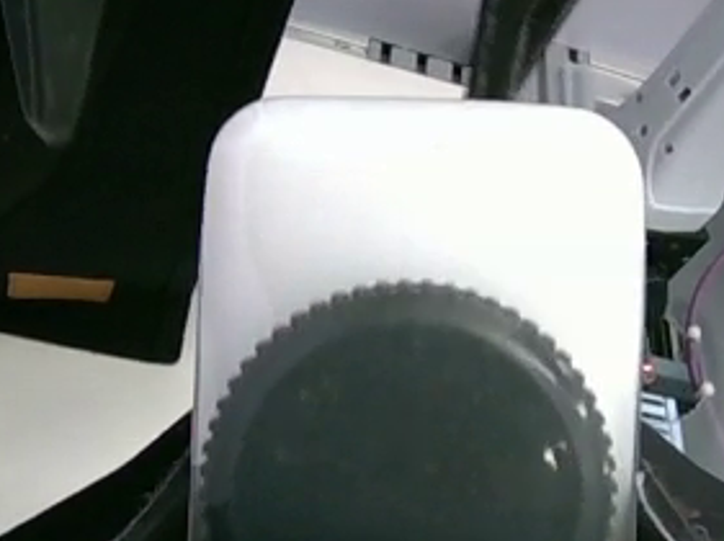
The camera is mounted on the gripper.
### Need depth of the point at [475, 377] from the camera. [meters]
0.086 meters

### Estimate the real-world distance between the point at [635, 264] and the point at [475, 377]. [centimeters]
2.3 centimeters

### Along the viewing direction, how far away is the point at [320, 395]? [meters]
0.086 meters

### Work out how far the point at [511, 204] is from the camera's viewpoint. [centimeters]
9.8 centimeters

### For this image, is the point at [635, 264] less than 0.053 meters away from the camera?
No

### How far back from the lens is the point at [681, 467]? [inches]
4.2 inches

